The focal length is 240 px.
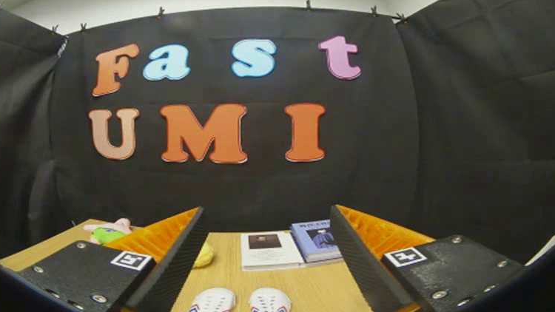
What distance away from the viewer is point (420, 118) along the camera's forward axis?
3.464ft

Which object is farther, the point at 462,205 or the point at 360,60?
the point at 360,60

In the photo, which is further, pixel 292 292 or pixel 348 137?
pixel 348 137

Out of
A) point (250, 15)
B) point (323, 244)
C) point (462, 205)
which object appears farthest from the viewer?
point (250, 15)

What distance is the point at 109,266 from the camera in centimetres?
7.0

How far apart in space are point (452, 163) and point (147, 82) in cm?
144.8

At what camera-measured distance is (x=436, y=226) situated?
927mm

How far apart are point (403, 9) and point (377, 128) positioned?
57.22 inches

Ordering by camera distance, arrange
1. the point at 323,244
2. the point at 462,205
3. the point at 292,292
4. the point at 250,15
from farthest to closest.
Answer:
the point at 250,15
the point at 462,205
the point at 323,244
the point at 292,292

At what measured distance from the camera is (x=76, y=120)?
35.90 inches

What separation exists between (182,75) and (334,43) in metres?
0.737

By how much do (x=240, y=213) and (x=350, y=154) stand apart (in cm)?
55.9

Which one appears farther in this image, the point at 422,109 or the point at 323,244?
the point at 422,109

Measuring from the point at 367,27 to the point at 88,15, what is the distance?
2.205 meters

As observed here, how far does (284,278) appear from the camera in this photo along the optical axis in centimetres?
60.6

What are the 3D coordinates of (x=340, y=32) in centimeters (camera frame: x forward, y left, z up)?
(102.4, -32.0, 68.8)

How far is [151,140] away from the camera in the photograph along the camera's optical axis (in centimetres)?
95.7

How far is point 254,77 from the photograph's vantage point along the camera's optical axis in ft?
3.240

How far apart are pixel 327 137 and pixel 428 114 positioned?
54.4cm

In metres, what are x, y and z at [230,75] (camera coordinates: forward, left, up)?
(0.979, 0.204, 0.395)

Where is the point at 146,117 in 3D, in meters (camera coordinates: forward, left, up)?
(0.951, 0.579, 0.179)

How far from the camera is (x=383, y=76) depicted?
3.422 ft

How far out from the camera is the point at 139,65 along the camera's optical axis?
93.6 cm
